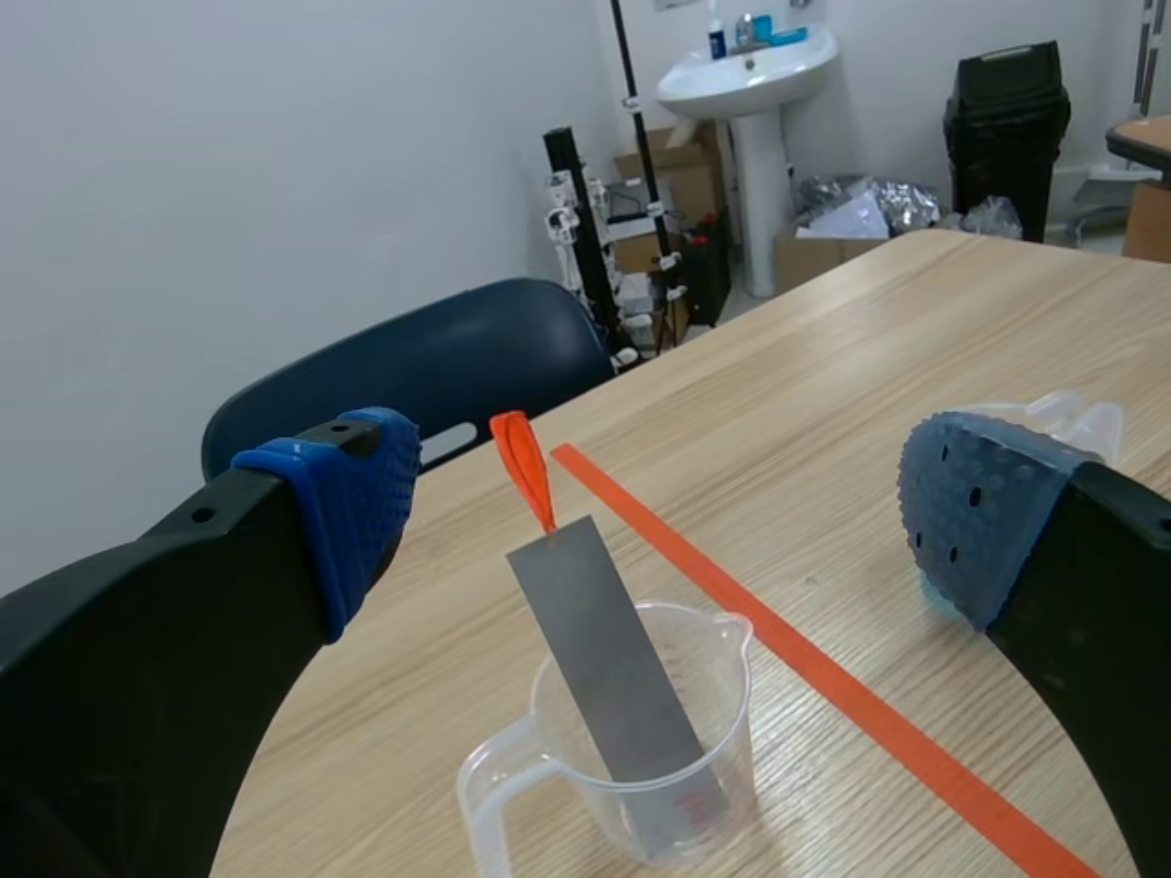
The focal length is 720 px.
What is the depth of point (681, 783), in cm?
26.1
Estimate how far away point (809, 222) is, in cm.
232.2
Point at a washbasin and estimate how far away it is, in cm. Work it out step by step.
Position in the image: (751, 83)
Edges: (657, 98), (836, 58)
Apparent size = sqrt((836 - 657)^2 + (98 - 58)^2) = 183 px
Actual size ≈ 52.4 cm
Distance from the camera = focal length * actual size / apparent size = 720 * 52.4 / 183 = 206.2 cm
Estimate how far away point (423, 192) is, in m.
1.56
